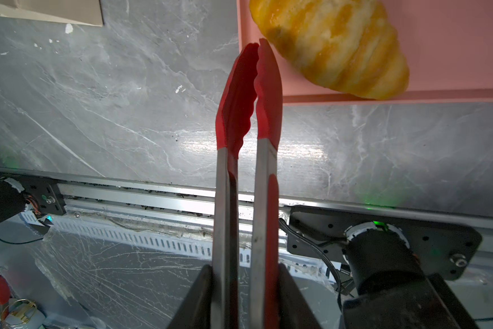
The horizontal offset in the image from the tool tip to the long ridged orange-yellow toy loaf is 7 centimeters right.
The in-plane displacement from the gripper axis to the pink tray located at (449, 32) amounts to 17 centimeters right and 11 centimeters up.
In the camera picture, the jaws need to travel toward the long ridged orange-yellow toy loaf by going up.
